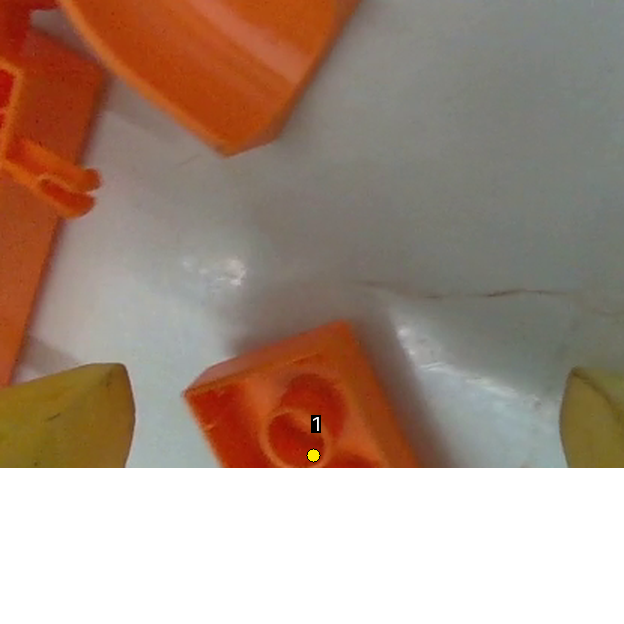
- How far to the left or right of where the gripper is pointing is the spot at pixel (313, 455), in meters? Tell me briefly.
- Roughly 0.006 m left for the spot at pixel (313, 455).
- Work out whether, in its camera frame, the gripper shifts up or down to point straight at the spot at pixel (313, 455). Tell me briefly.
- Should be down.
